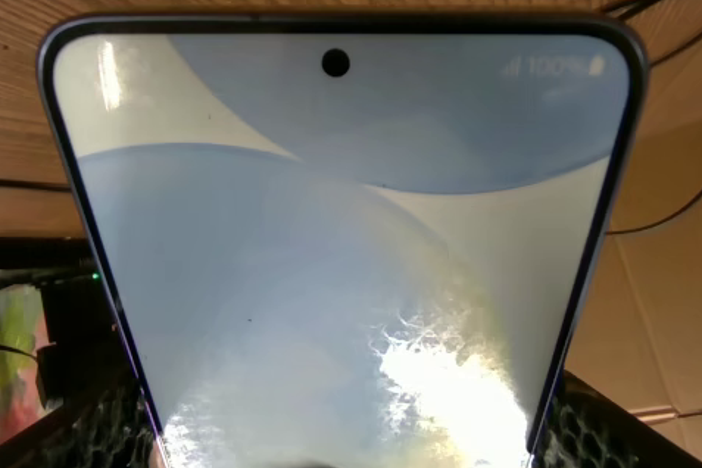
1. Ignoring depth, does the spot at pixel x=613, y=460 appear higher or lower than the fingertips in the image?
Lower.
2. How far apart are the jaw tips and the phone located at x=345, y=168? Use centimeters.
About 5.0 centimeters.
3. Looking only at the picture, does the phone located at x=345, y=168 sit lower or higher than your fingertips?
Higher.
